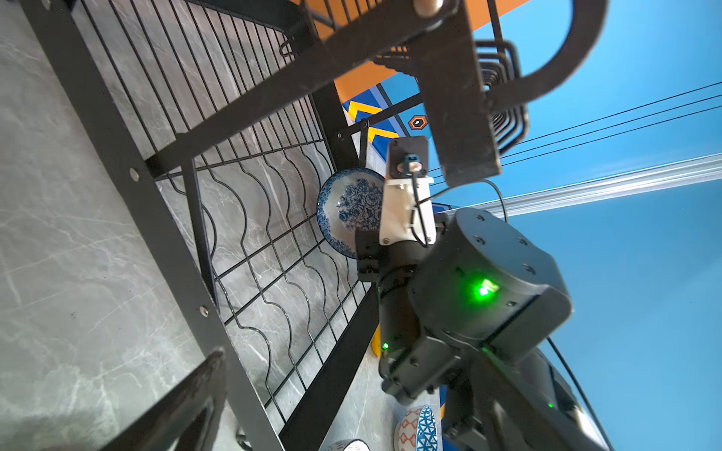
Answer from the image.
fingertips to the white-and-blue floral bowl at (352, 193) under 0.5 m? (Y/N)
Y

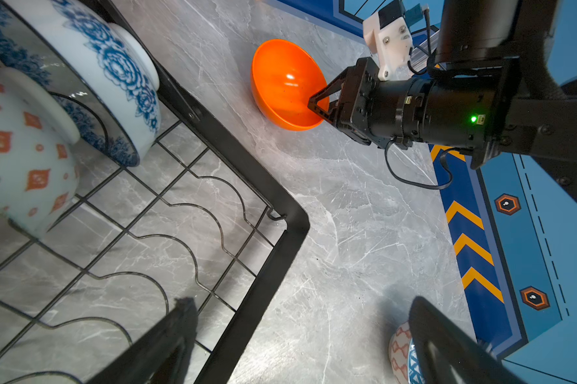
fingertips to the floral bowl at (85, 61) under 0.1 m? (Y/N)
N

